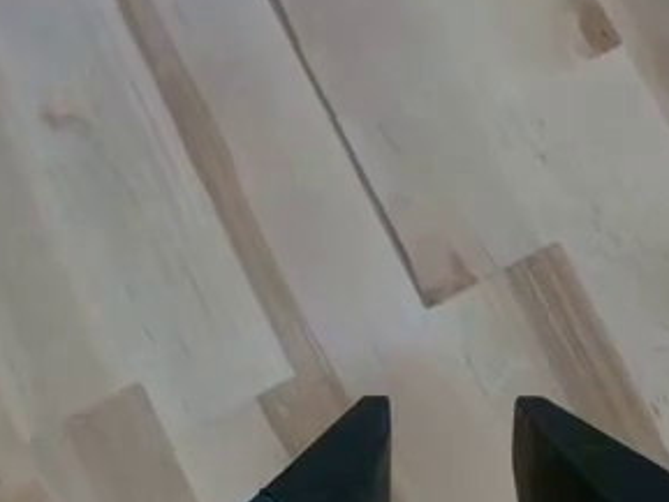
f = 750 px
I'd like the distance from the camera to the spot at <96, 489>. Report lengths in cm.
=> The depth is 23.2 cm.
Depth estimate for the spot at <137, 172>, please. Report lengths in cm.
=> The depth is 24.3 cm.
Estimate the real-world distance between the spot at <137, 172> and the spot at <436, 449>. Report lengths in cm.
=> Roughly 12.5 cm in a straight line.
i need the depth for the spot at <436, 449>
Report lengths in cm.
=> Close to 21.6 cm.
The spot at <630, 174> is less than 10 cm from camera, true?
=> no
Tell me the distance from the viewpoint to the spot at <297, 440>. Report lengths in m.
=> 0.223 m or so.
